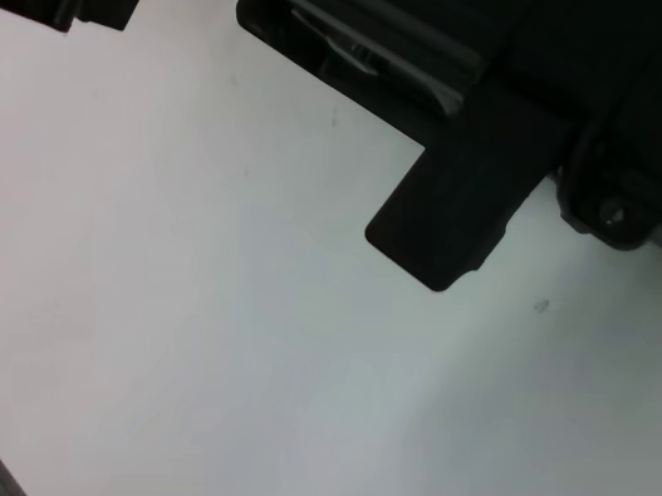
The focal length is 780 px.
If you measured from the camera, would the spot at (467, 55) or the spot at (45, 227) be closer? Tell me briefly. The spot at (467, 55), by the look of it.
